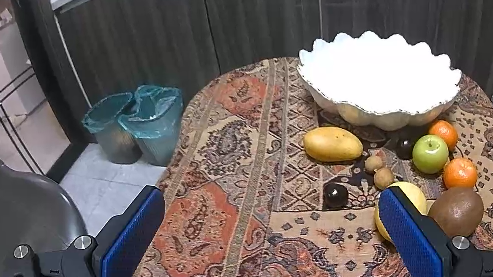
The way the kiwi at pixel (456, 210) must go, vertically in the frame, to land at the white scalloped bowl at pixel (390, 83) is up.
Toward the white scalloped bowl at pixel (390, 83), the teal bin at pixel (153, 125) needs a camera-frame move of 69 cm right, 10 cm up and 48 cm back.
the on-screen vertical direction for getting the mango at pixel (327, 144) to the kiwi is down
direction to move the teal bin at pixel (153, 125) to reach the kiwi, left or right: right
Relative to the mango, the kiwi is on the right in the image.
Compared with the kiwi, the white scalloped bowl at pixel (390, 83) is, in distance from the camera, farther.
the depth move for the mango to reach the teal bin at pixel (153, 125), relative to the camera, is farther
